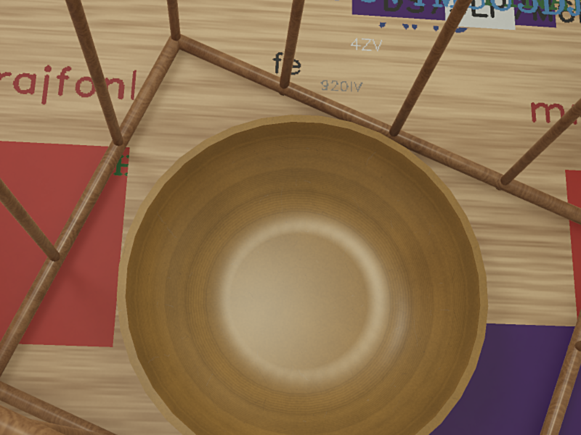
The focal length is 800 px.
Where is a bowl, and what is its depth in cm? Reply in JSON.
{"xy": [302, 286], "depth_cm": 32.1}
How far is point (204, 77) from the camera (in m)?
0.35
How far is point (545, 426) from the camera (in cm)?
31.1
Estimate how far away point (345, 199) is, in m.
0.33
